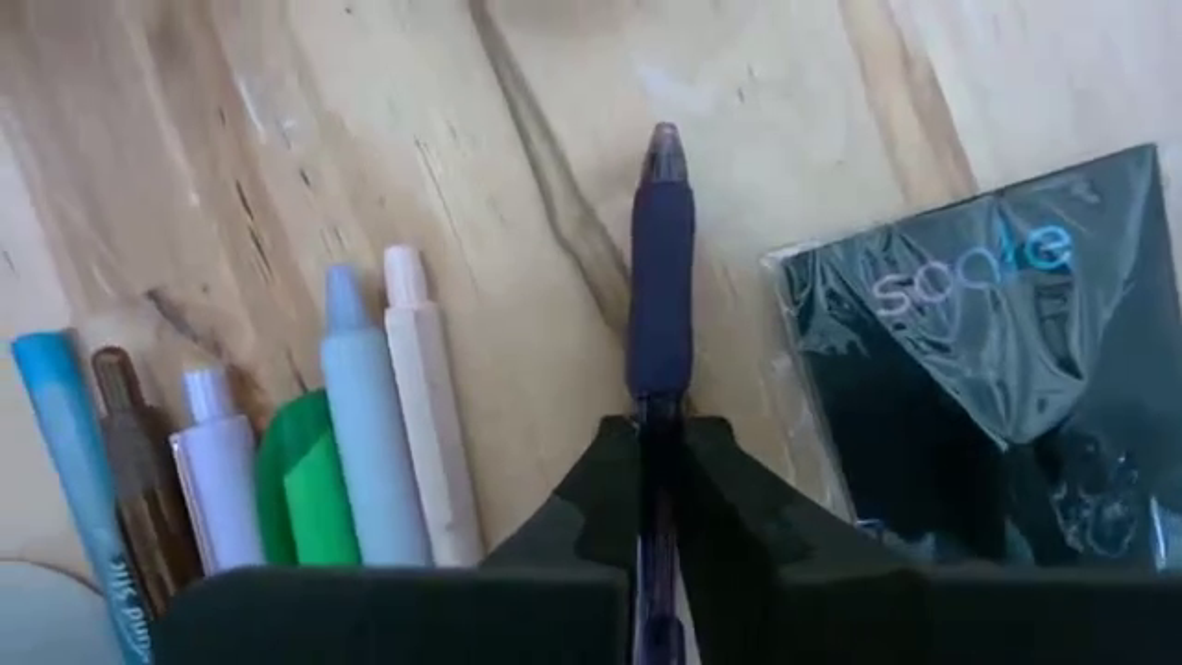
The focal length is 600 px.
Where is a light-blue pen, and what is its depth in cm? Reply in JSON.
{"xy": [355, 351], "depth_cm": 11.0}
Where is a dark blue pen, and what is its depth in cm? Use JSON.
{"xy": [662, 205], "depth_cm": 9.8}
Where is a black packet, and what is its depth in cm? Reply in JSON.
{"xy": [983, 316], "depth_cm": 9.7}
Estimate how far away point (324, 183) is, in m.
0.115
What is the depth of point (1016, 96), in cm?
9.9
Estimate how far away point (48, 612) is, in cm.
12.7
